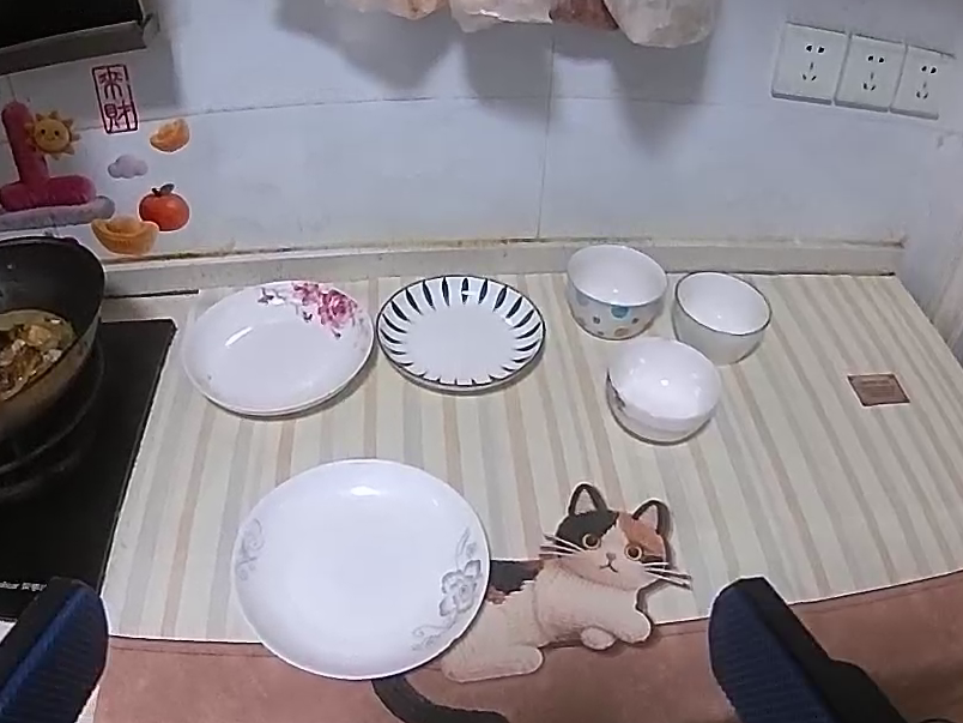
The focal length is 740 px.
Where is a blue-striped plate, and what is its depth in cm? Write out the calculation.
Position in the image: (461, 331)
Endpoints: (377, 335), (545, 335)
Size in the image = 545 - 377 = 168 px
True size ≈ 18.1 cm
Depth = focal length · true size / size in the image = 740 · 18.1 / 168 = 79.7 cm
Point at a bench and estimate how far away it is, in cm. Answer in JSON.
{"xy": [821, 479], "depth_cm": 63.9}
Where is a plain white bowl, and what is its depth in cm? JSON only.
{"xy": [661, 389], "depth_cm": 69.7}
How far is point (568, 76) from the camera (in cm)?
71.5
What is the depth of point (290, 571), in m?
0.593
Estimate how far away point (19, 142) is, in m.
0.735
